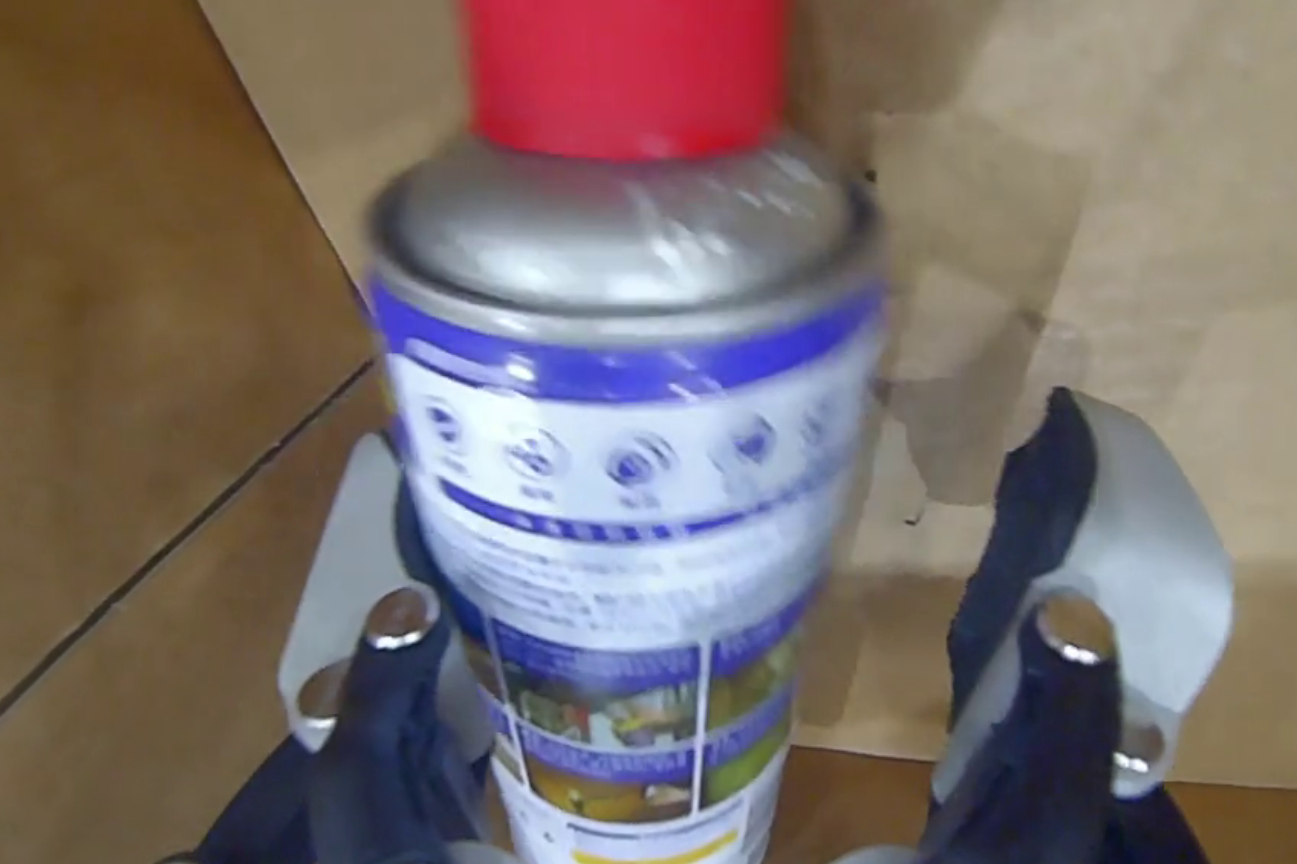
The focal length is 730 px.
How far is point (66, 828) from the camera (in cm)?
9.3
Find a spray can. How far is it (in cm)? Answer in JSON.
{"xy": [629, 297], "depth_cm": 6.6}
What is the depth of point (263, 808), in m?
0.077
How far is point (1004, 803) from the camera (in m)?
0.066
